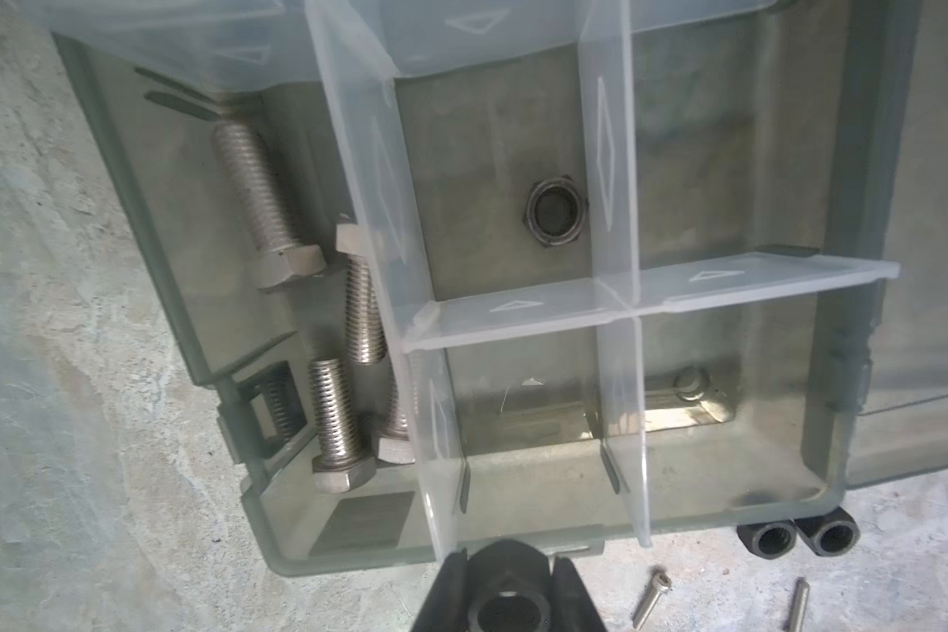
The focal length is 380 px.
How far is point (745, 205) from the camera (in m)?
0.140
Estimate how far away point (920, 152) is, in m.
0.135
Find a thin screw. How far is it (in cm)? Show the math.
Pixel: (660, 585)
Edges: (639, 630), (665, 573)
Size in pixels = sqrt((665 - 639)**2 + (630 - 573)**2) = 63 px
Real size ~ 3.5 cm
Distance = focal length * real size / size in pixels = 380 * 3.5 / 63 = 21.1 cm
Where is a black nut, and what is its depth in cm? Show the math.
Pixel: (828, 532)
Edges: (804, 541), (857, 526)
Size in pixels = sqrt((857 - 804)**2 + (541 - 526)**2) = 55 px
Real size ~ 2.4 cm
Distance = focal length * real size / size in pixels = 380 * 2.4 / 55 = 16.6 cm
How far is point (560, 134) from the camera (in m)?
0.133
